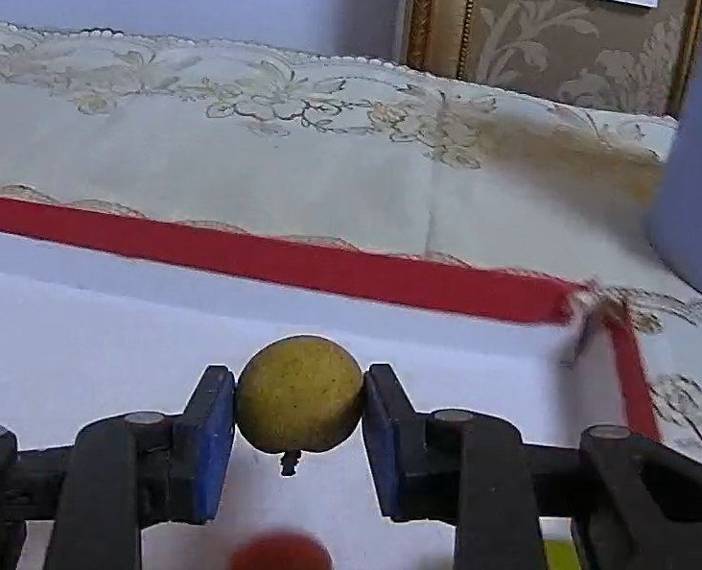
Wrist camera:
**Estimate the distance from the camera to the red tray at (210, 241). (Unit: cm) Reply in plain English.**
I'd estimate 26.3 centimetres.

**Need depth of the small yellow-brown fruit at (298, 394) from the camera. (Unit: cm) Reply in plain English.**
That's 13.0 centimetres.

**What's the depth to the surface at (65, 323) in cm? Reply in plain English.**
Its depth is about 25.6 centimetres.

